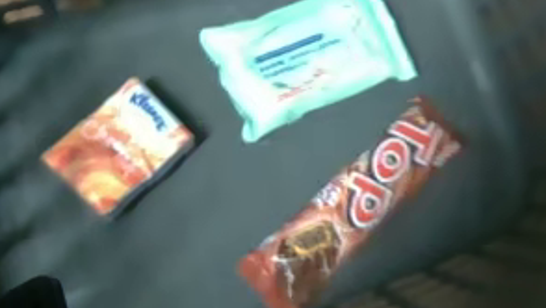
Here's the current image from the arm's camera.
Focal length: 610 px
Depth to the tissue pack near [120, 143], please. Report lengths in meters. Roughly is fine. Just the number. 0.38
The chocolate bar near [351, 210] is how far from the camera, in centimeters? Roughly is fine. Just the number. 40
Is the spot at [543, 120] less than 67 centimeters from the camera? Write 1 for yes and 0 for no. 1
